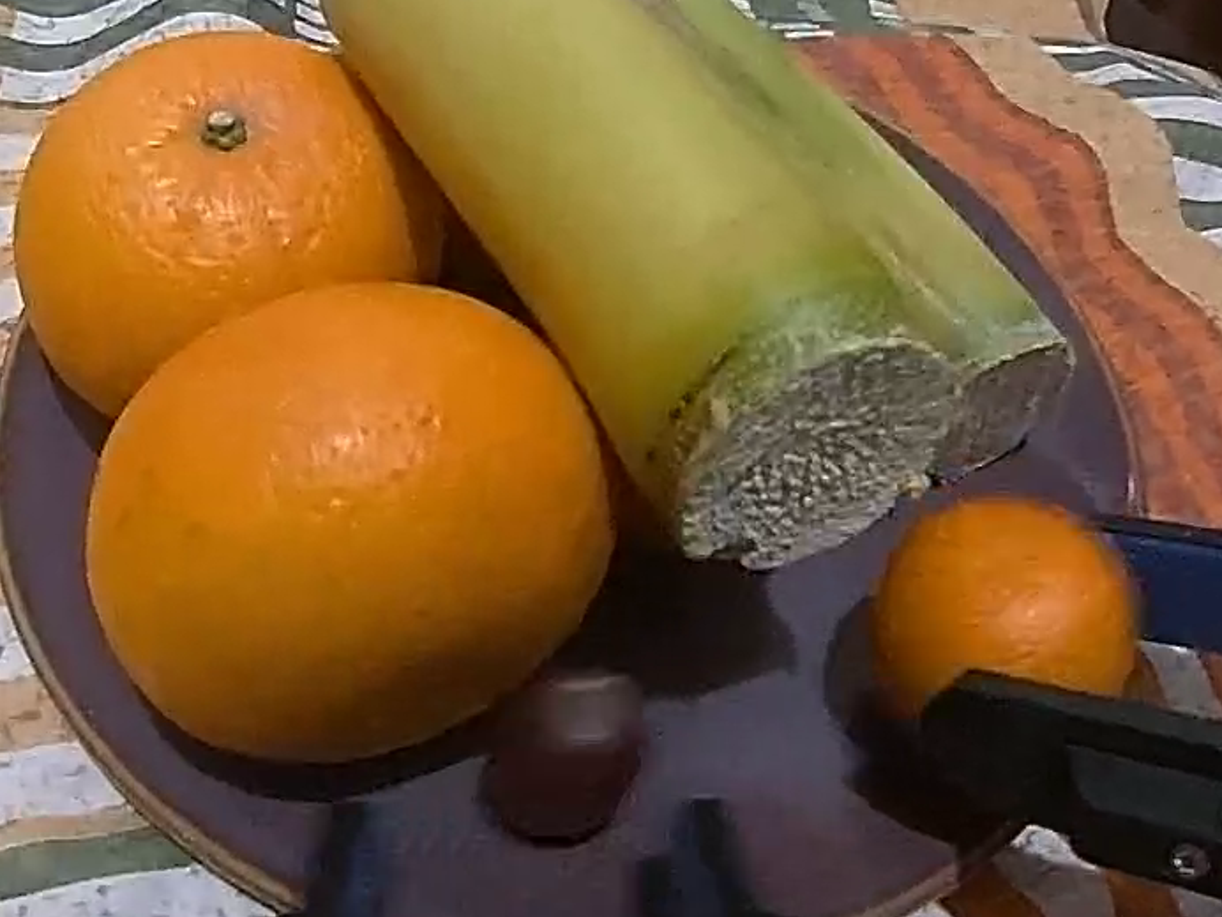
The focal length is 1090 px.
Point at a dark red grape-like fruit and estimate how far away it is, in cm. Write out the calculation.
Location: (567, 751)
Edges: (494, 733), (635, 777)
Span in the image = √((635 − 494)² + (777 − 733)²) = 148 px
True span ≈ 1.8 cm
Depth = focal length × true span ÷ span in the image = 1090 × 1.8 ÷ 148 = 13.3 cm
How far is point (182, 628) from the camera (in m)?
0.109
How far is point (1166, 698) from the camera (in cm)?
16.0
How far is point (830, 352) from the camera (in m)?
0.098
